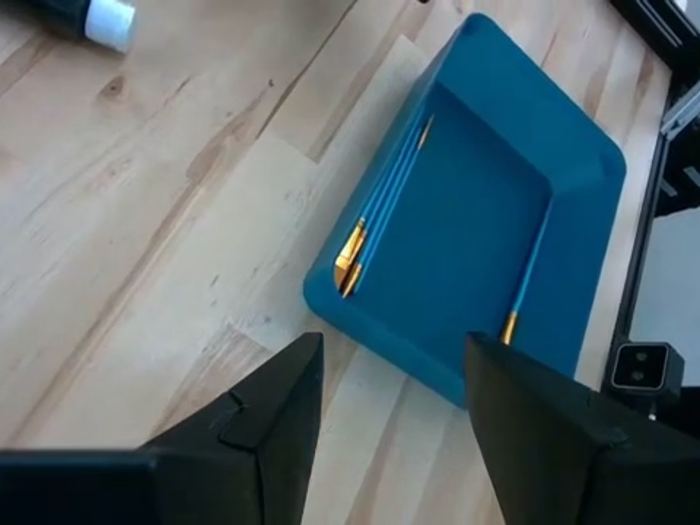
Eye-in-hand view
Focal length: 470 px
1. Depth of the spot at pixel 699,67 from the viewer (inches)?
22.8 inches
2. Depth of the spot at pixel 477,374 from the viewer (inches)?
3.8 inches
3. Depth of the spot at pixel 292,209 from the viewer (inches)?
12.6 inches
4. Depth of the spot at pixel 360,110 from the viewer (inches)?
14.3 inches
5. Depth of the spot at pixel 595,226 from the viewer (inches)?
14.8 inches
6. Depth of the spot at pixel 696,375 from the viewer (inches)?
77.0 inches
